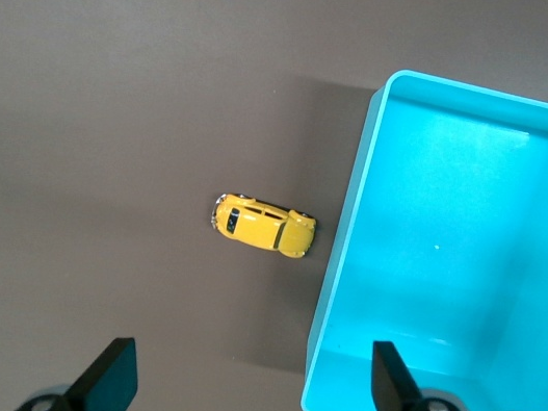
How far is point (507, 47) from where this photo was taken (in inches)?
15.41

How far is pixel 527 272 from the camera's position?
0.429 metres

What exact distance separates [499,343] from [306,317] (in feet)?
0.739

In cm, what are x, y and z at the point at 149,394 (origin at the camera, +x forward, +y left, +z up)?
(49.6, 15.3, -23.2)

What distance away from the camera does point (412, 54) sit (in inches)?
15.60

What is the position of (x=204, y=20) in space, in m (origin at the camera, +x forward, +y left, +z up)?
(0.396, 0.069, 0.183)

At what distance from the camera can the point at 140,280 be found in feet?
1.515

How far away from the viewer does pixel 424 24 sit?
389mm

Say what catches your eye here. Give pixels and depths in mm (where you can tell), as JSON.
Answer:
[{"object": "car", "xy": [262, 227], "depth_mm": 408}, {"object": "empty bin", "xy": [339, 275]}]

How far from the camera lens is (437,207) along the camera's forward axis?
16.98 inches

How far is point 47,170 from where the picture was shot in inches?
17.14

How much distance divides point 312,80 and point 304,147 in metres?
0.068

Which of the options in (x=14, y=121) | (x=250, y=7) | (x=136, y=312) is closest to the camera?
(x=250, y=7)

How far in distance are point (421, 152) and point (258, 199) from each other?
0.180 metres

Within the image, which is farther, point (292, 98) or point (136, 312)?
point (136, 312)

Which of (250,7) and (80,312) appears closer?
(250,7)

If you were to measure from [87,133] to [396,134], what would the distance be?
32.3 cm

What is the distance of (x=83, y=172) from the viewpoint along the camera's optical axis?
1.427 ft
